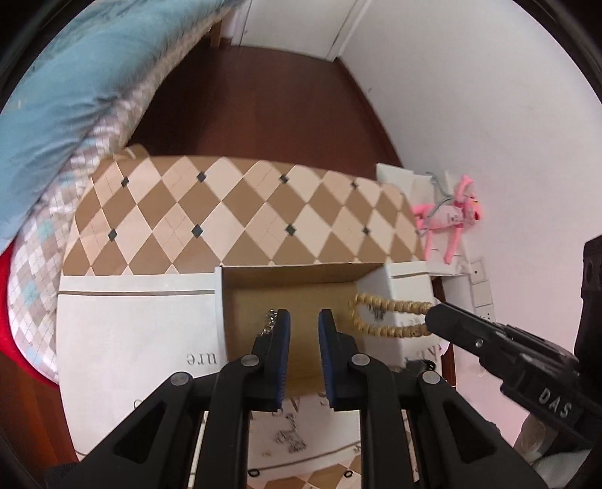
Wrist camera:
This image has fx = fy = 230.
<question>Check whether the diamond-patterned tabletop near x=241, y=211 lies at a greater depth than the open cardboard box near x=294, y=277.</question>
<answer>yes</answer>
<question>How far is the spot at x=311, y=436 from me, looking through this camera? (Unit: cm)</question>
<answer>Roughly 21.7 cm from the viewpoint.</answer>
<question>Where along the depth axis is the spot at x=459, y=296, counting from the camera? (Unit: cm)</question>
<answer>It's 77.3 cm away.</answer>
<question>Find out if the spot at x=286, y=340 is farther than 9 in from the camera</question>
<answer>no</answer>
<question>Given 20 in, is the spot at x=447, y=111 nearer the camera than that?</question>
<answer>no</answer>
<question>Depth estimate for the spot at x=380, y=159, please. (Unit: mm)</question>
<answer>Approximately 1171 mm.</answer>
